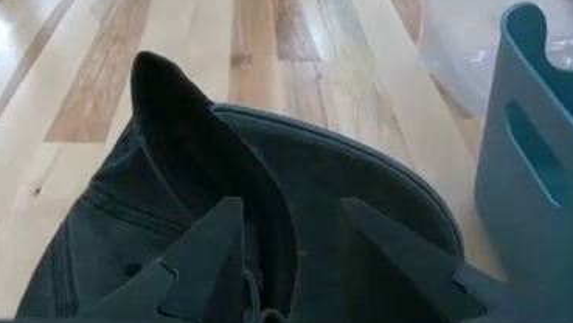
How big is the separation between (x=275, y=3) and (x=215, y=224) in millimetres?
495

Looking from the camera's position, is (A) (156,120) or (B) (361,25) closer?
(A) (156,120)

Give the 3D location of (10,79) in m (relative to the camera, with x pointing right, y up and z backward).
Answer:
(-0.240, 0.070, -0.415)

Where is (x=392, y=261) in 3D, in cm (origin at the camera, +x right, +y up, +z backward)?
(1.5, -1.5, -7.7)

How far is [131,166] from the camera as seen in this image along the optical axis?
0.289 meters

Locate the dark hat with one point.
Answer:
(211, 204)

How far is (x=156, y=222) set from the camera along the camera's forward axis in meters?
0.290

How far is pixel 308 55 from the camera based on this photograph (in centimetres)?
46.7

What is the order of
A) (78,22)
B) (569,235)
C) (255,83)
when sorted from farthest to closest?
(78,22)
(255,83)
(569,235)

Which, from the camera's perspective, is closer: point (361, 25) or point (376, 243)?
point (376, 243)

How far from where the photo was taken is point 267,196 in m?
0.246

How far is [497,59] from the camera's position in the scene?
0.265m

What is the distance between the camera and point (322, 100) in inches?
16.27

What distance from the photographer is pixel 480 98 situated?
0.396 metres

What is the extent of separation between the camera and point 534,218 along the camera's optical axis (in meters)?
0.244

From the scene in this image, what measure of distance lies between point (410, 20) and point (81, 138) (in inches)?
13.79

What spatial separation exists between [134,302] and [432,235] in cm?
18.9

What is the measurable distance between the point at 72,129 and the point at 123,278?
153 mm
